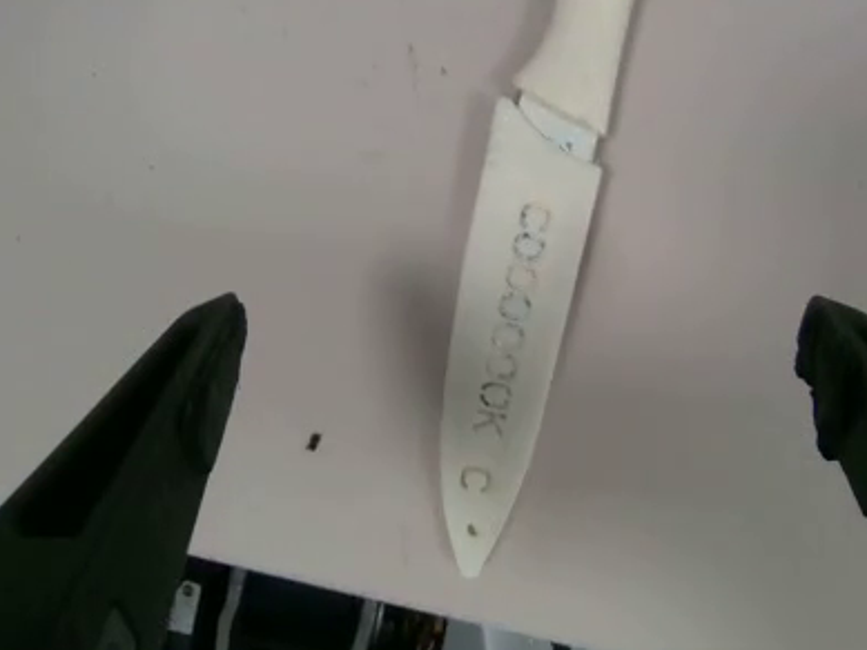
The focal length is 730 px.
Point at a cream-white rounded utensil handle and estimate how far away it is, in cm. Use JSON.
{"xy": [571, 72], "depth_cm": 16.2}
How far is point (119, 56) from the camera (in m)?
0.17
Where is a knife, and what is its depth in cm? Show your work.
Pixel: (540, 176)
Endpoints: (468, 237), (577, 260)
Size in the image = √((577 - 468)² + (260 - 237)²) = 111 px
Actual size ≈ 2.6 cm
Depth = focal length × actual size / size in the image = 730 × 2.6 / 111 = 17.1 cm
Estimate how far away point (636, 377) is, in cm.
17.1
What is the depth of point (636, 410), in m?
0.17
